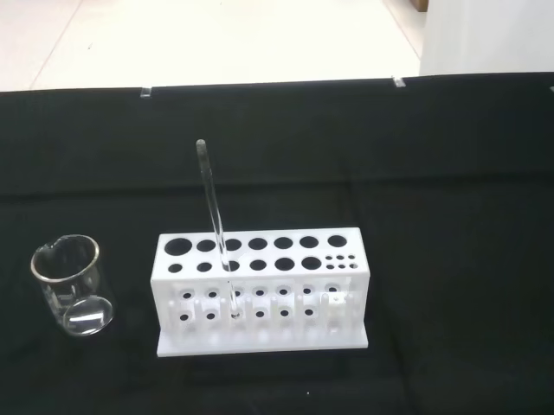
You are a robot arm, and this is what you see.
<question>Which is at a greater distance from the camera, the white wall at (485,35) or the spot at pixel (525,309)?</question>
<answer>The white wall at (485,35).</answer>
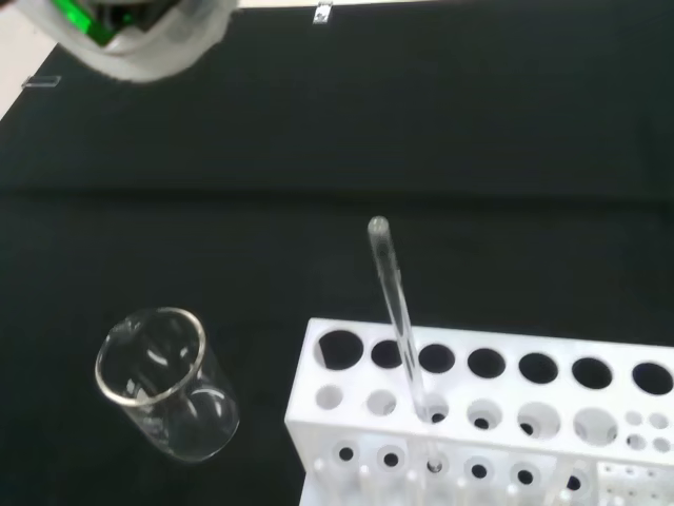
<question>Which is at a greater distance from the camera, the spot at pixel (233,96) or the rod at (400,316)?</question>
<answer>The spot at pixel (233,96).</answer>
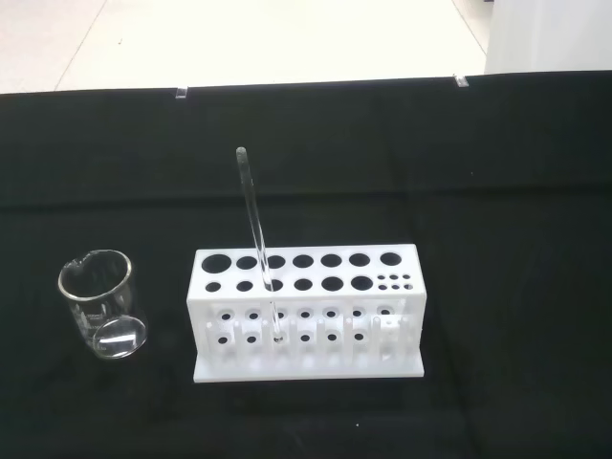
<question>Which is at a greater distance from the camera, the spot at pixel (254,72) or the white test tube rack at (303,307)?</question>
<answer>The spot at pixel (254,72).</answer>
